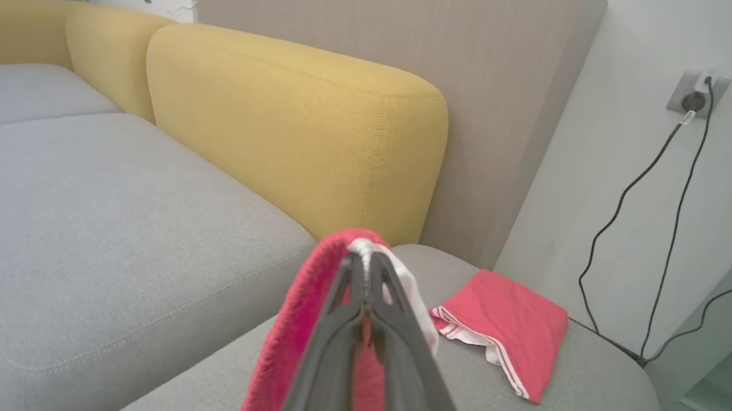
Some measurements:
Operator: Camera-to-spot at pixel (505, 386) range?
Robot: approx. 41.9 centimeters
Operator: I'd like the distance from the camera to the seat at (598, 390).
Robot: approx. 45.0 centimeters
Operator: What depth does the camera see the spot at pixel (83, 268) at?
Robot: approx. 51.4 centimeters
Operator: how far away is the spot at pixel (83, 268) from the seat at (598, 390)
Robot: approx. 82.6 centimeters
Operator: Where along the depth axis is the spot at pixel (119, 232), counting from the camera?
Robot: approx. 60.6 centimeters
Operator: In three-dimensional space, how far apart are the spot at pixel (497, 248) and the spot at pixel (505, 386)?
Robot: approx. 57.8 centimeters
Operator: Need the closer of the spot at pixel (716, 15) and the spot at pixel (497, 248) to the camera.
Robot: the spot at pixel (716, 15)
Operator: From where the camera sits, does the spot at pixel (148, 397) lie nearer than the spot at pixel (288, 51)?
Robot: yes
